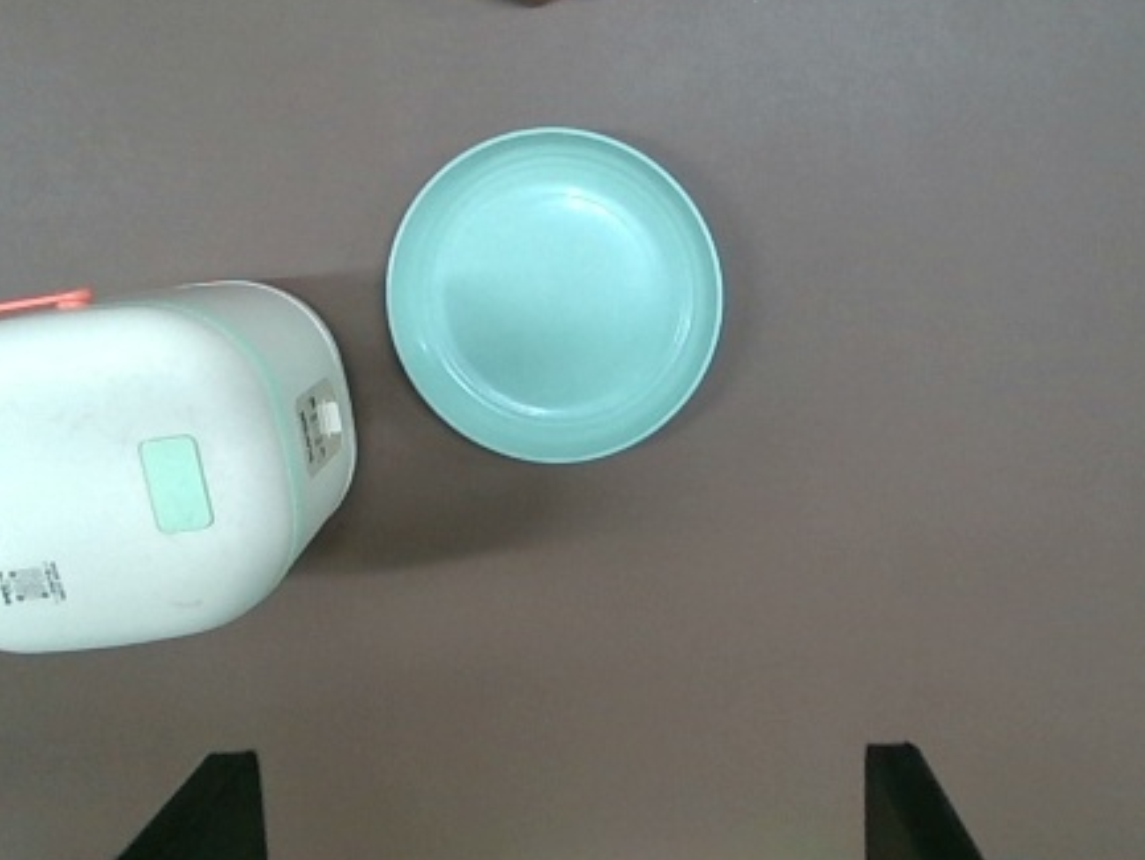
Would pulling the cream rice cooker to the left bring it closer to the centre of the photo? Answer: no
Starting from the centre of the picture, which direction leads away from the cream rice cooker, left or right? Answer: right
